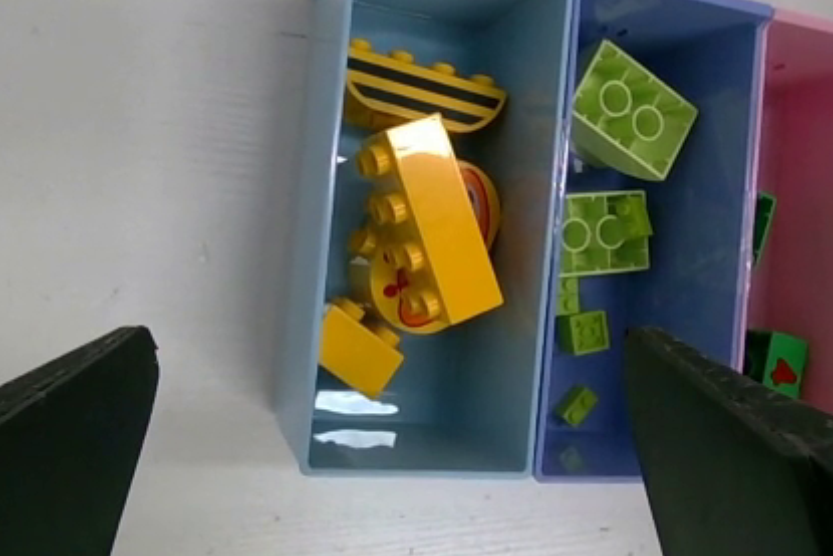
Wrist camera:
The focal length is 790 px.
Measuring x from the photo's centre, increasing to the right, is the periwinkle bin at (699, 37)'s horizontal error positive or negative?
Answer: positive
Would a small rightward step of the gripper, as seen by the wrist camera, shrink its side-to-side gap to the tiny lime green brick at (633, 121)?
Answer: yes
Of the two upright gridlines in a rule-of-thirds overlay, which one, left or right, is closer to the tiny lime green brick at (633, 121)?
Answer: right
